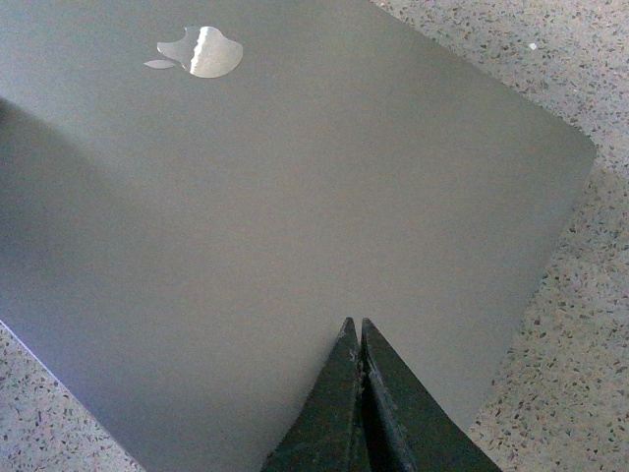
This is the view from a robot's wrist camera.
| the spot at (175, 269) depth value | 4.7 in. |
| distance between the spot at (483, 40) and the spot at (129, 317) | 8.7 in. |
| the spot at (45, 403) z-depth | 7.4 in. |
